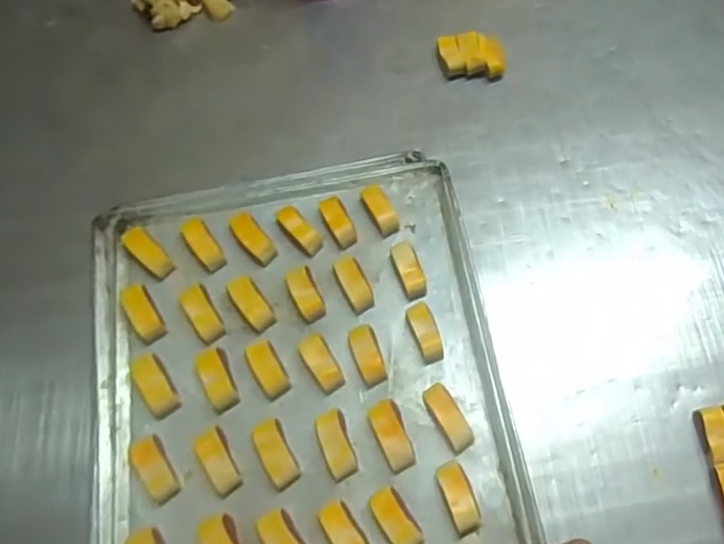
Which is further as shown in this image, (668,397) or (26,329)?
(26,329)

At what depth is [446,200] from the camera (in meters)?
0.65

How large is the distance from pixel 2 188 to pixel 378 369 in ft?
1.55

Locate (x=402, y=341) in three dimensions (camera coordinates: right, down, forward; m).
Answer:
(0.043, 0.066, 0.602)

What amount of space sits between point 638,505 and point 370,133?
491 millimetres

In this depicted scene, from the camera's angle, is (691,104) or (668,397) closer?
(668,397)

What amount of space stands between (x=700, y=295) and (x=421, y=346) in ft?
0.98

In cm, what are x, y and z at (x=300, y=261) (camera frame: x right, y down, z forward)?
(-5.5, -1.2, 65.2)

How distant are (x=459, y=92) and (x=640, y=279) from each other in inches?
12.30

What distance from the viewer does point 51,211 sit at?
752 mm

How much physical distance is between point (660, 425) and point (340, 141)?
0.47 metres

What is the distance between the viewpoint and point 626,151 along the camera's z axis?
68.0cm

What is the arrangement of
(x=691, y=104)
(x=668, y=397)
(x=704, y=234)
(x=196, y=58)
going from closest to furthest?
1. (x=668, y=397)
2. (x=704, y=234)
3. (x=691, y=104)
4. (x=196, y=58)

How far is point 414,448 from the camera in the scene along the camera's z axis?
1.868 feet

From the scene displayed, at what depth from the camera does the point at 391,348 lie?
1.975 ft

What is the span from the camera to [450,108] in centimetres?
73.2

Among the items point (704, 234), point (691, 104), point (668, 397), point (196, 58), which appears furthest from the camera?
point (196, 58)

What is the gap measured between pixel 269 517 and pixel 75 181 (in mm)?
439

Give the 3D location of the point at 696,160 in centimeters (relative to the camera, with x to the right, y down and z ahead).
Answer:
(38.9, -13.1, 65.5)

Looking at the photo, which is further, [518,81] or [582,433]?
[518,81]

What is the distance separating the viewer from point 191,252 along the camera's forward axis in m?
0.66

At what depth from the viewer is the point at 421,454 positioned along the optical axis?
566 millimetres

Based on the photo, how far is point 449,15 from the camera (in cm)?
76.4
